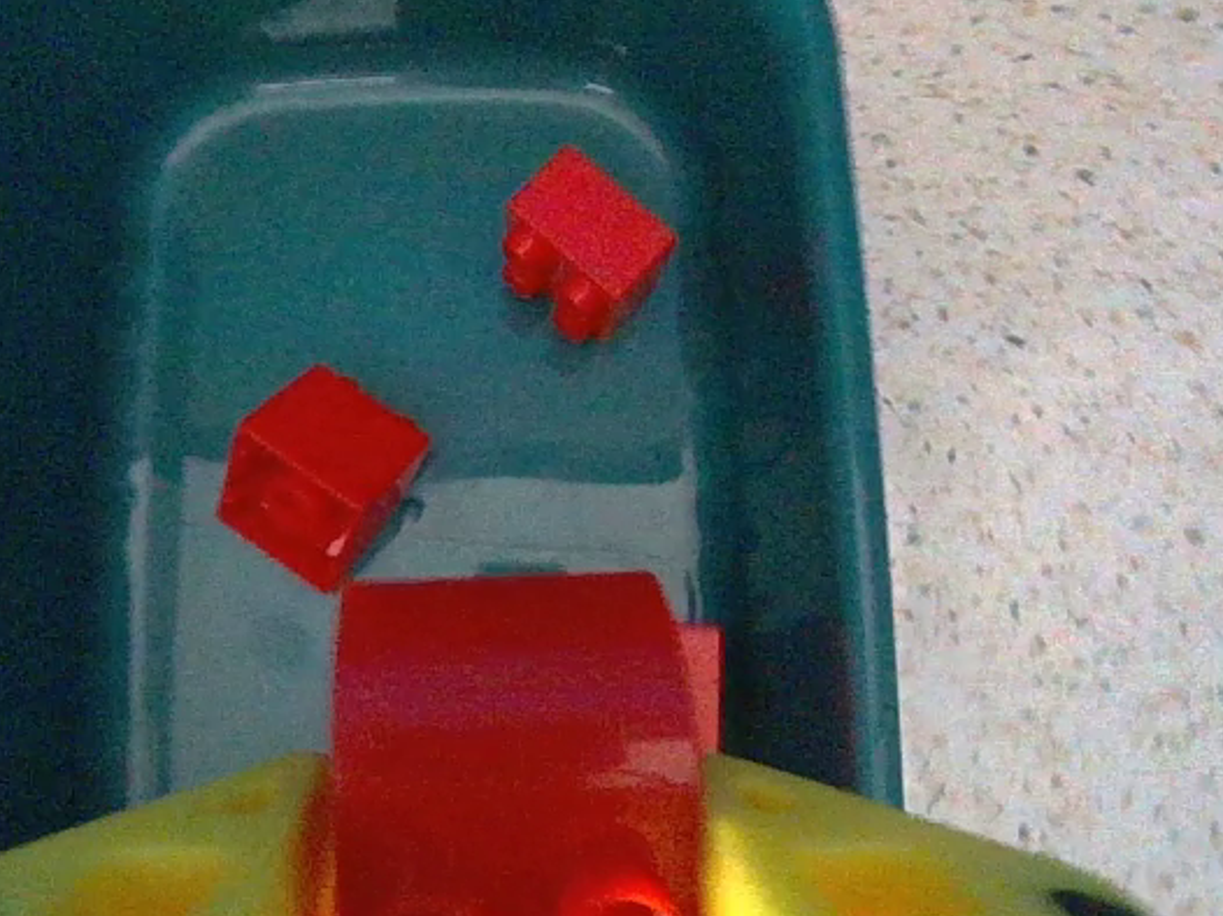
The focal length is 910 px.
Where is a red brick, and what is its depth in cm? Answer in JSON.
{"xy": [519, 777], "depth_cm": 7.9}
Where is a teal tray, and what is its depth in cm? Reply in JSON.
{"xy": [814, 242], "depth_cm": 15.7}
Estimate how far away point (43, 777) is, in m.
0.182
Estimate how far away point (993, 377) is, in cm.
21.5
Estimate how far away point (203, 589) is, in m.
0.210
